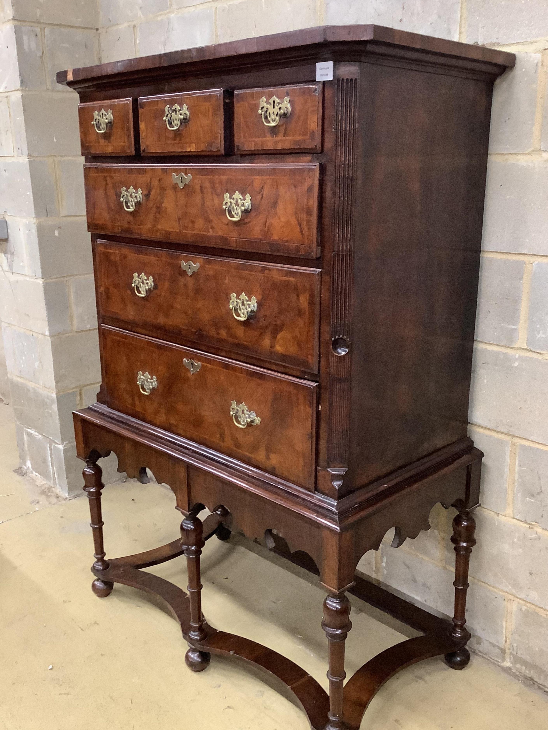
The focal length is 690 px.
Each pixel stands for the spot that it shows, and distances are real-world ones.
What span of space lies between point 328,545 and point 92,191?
1.06 metres

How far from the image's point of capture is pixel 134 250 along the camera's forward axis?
167 centimetres

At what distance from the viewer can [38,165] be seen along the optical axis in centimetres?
246

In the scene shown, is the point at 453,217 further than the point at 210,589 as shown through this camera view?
No

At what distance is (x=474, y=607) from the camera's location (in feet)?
5.85

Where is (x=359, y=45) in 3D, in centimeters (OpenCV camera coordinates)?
(14, -51, 111)

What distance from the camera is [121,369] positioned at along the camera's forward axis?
180 cm

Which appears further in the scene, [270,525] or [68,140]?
[68,140]

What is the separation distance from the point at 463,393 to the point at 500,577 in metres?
0.49

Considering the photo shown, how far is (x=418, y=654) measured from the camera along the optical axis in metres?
1.69

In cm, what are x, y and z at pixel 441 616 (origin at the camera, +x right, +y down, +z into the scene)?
(46, 70, 188)

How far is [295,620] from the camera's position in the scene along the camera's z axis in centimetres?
195

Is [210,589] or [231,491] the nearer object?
[231,491]

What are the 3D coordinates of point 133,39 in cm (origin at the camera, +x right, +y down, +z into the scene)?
(-49, -115, 244)

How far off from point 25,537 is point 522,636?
1670mm

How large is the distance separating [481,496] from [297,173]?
95cm

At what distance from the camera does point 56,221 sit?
253 cm

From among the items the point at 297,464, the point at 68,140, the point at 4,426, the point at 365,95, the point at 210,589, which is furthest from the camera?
the point at 4,426

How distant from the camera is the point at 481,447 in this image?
1.68m

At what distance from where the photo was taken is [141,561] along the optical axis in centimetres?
211

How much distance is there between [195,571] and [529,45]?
4.66ft

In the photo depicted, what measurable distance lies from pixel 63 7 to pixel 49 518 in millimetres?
1841

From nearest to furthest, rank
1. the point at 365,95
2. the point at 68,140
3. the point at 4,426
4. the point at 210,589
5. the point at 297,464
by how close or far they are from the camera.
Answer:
the point at 365,95 < the point at 297,464 < the point at 210,589 < the point at 68,140 < the point at 4,426
